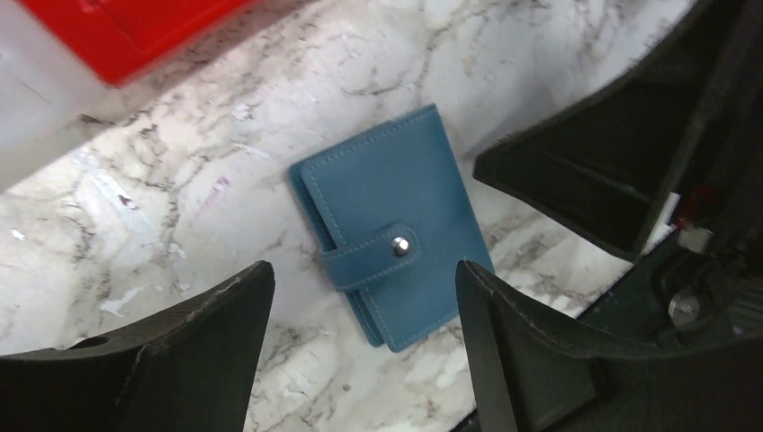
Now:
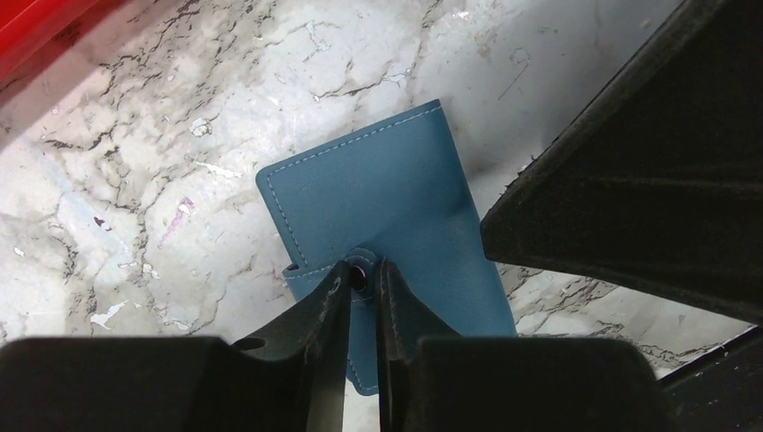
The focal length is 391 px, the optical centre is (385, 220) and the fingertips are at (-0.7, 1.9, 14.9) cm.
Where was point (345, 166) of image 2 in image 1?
[374, 159]
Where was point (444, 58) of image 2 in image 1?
[441, 73]
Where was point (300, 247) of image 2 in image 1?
[339, 229]
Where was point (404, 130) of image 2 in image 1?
[416, 128]
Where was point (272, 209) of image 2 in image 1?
[313, 196]
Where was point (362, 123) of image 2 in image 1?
[381, 118]
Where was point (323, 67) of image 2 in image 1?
[353, 70]
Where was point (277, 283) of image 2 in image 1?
[304, 256]
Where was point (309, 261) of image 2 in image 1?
[346, 241]
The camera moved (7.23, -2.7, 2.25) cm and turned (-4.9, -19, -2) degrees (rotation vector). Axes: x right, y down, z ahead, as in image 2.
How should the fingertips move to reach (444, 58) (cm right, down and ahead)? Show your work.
Match in image 1: (441, 73)
Lens distortion: small
With the camera's turn undone = (441, 73) rotated by (4.9, 19, 2) degrees = (598, 18)
Parallax in x = 598 - 444 = 154 px
Pixels from centre = 598 - 385 = 213 px
Depth = (focal length * move right - pixels from centre * move ahead) / parallax = (391 * 7.23 - 213 * 2.25) / 154 = (2826.93 - 479.25) / 154 = 2347.68 / 154 = 15.2 cm
Right of the camera = (x - centre x) * depth / focal length = (444 - 385) * 15.2 / 391 = 2.3 cm
Down from the camera = (y - centre y) * depth / focal length = (58 - 220) * 15.2 / 391 = -6.3 cm
From the fingertips = (right, down, depth) - fingertips = (2.3, -6.3, 15.2) - (-0.7, 1.9, 14.9) = (3.0, -8.2, 0.3) cm
Between the fingers? no
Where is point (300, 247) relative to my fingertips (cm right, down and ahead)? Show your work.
Match in image 1: (339, 229)
Lens distortion: small
With the camera's turn undone = (339, 229) rotated by (4.9, 19, 2) degrees = (471, 196)
Parallax in x = 471 - 300 = 171 px
Pixels from centre = 471 - 385 = 86 px
Depth = (focal length * move right - pixels from centre * move ahead) / parallax = (391 * 7.23 - 86 * 2.25) / 171 = (2826.93 - 193.5) / 171 = 2633.43 / 171 = 15.4 cm
Right of the camera = (x - centre x) * depth / focal length = (300 - 385) * 15.4 / 391 = -3.3 cm
Down from the camera = (y - centre y) * depth / focal length = (247 - 220) * 15.4 / 391 = 1.1 cm
From the fingertips = (right, down, depth) - fingertips = (-3.3, 1.1, 15.4) - (-0.7, 1.9, 14.9) = (-2.6, -0.8, 0.5) cm
Between the fingers? maybe
